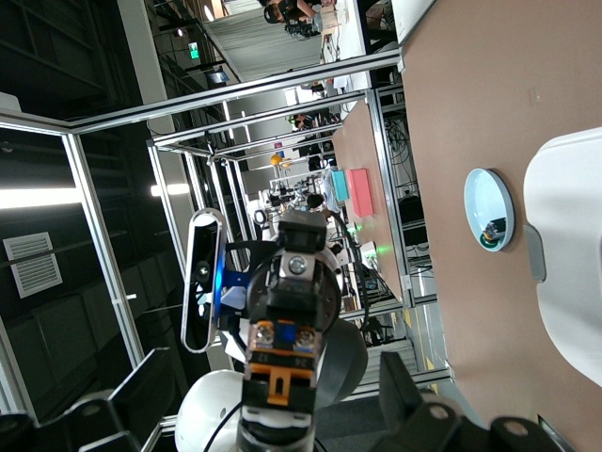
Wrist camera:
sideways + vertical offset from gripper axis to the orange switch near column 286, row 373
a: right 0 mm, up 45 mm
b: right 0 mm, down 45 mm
b
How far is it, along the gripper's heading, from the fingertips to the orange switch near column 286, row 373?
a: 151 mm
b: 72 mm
b
